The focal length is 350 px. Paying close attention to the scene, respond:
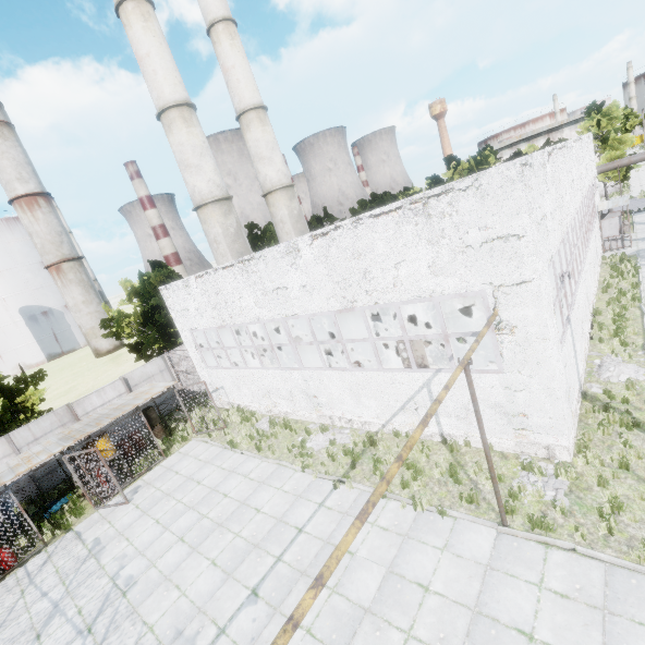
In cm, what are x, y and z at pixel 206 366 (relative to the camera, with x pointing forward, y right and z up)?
(2030, -686, -262)

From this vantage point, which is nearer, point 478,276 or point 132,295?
point 478,276

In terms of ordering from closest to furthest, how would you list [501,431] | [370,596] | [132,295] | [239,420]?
[370,596]
[501,431]
[239,420]
[132,295]

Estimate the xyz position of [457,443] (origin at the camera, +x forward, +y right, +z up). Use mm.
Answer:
(11192, 4271, -3889)

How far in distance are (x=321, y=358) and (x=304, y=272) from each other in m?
3.60

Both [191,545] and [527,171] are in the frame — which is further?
[191,545]

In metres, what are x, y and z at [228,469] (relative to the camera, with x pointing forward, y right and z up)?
(14.66, -4.04, -6.25)

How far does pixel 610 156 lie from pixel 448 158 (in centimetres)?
1329

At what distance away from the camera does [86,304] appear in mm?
58296

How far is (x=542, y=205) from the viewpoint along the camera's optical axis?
9277mm

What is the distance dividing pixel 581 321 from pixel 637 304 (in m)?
5.89

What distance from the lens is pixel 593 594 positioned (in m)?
6.70

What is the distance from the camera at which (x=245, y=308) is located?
15.7 metres

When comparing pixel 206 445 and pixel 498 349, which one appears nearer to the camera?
pixel 498 349

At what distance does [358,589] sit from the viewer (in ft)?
26.6

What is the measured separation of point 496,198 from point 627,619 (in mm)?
8434

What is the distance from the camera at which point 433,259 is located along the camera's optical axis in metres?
9.66

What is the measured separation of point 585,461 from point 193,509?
12773mm

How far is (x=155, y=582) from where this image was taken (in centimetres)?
1021

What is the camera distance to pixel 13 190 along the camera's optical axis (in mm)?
53011

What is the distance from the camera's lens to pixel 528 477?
955 centimetres

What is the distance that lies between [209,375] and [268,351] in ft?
18.5

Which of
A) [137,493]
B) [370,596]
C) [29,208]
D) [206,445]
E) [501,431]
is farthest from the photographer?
[29,208]
